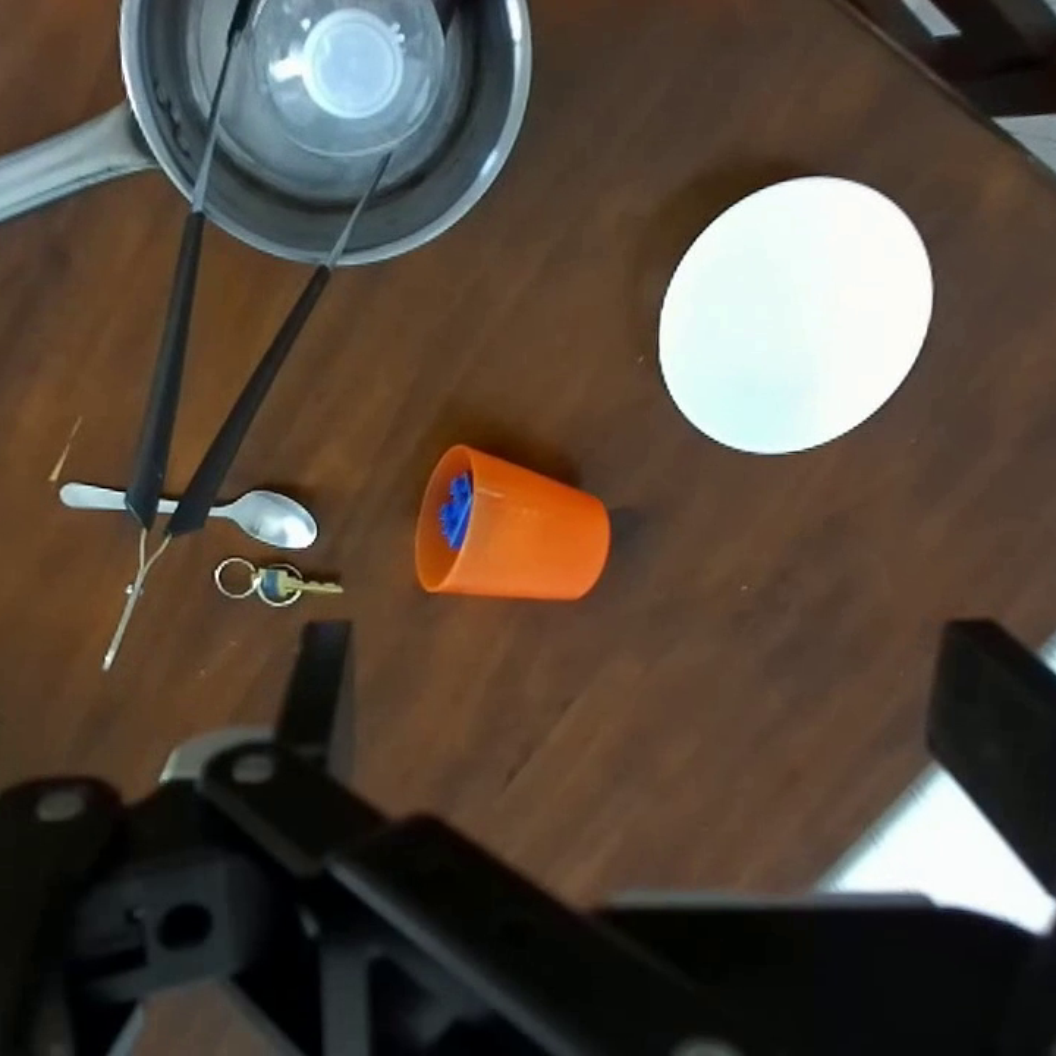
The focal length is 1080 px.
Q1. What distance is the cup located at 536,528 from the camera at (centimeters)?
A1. Its depth is about 52.9 centimeters.

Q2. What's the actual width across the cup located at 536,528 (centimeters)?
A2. It's about 6.7 centimeters across.

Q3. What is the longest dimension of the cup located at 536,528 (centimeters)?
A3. 10.3 centimeters, roughly.

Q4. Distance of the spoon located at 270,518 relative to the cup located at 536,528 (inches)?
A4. It comes to 5.6 inches.

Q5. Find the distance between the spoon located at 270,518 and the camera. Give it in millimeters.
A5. Looks like 568 millimeters.

